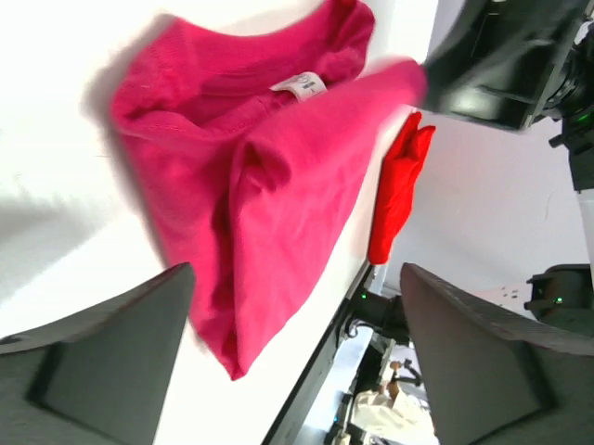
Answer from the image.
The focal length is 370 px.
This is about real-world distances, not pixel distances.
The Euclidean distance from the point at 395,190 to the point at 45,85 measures 0.568 meters.
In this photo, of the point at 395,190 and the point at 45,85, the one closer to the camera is the point at 45,85.
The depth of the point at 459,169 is 0.804 meters.
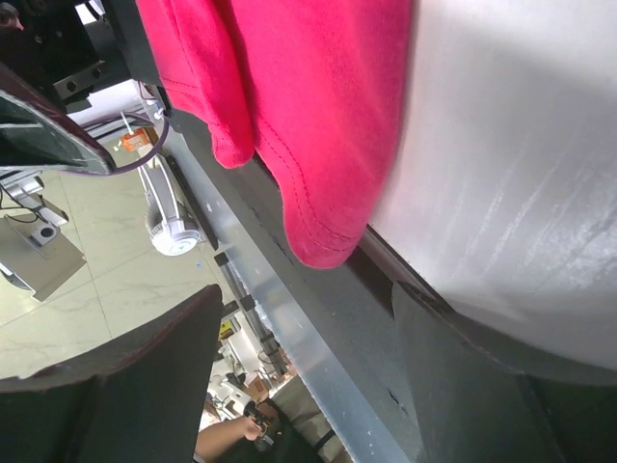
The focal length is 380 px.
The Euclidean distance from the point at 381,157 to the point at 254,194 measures 0.161 meters.
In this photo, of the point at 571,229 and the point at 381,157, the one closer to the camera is the point at 571,229.
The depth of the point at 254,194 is 0.247 meters.
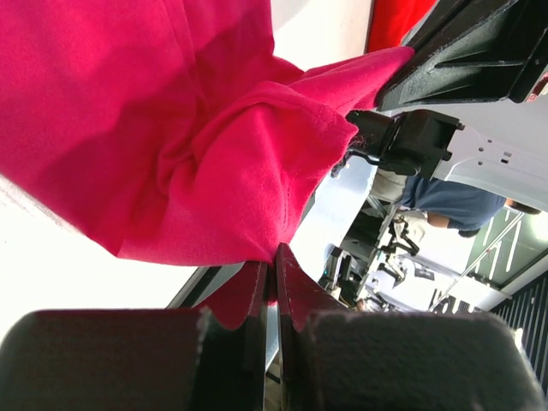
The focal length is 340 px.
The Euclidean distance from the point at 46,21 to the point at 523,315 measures 5.276 meters.
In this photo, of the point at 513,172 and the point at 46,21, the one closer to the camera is the point at 46,21.
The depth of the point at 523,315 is 4.125 meters.
